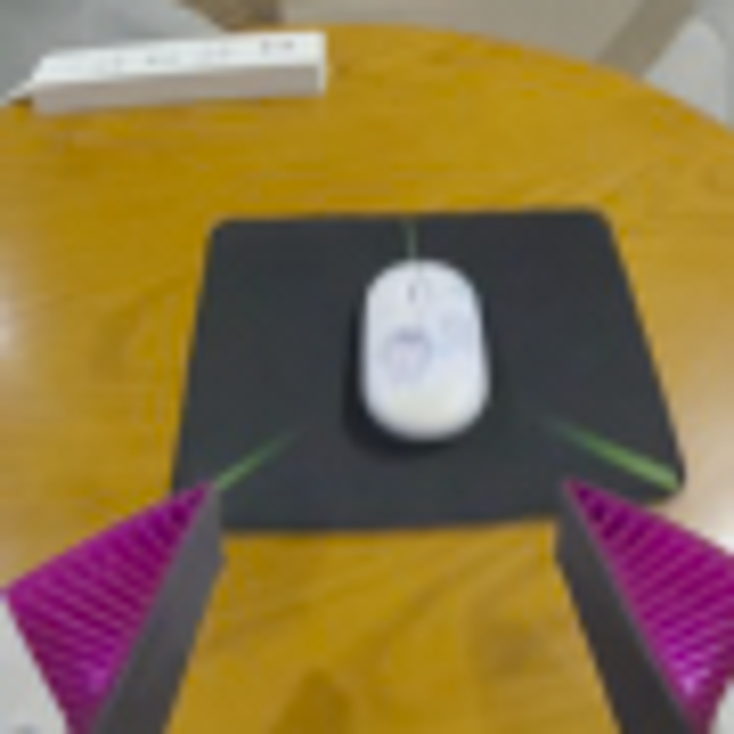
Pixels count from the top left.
Operator: Depth ordering question: the surface at (550, 648) in front of the surface at (672, 322) relative to the camera?
1: No 2: Yes
Robot: 2
Operator: How far back from the lens is the surface at (322, 371)?
1: 7.2 in 2: 14.5 in
Robot: 2
Operator: What is the Euclidean distance between the surface at (85, 134) and the surface at (53, 305)?
1: 3.8 in 2: 6.4 in 3: 10.9 in 4: 18.5 in
Robot: 2
Operator: What's the z-distance of the surface at (53, 305) from the camera?
1: 15.6 in 2: 23.2 in
Robot: 1
Operator: depth of the surface at (680, 550)
1: 20.4 in 2: 2.4 in 3: 10.0 in 4: 4.9 in
Robot: 4
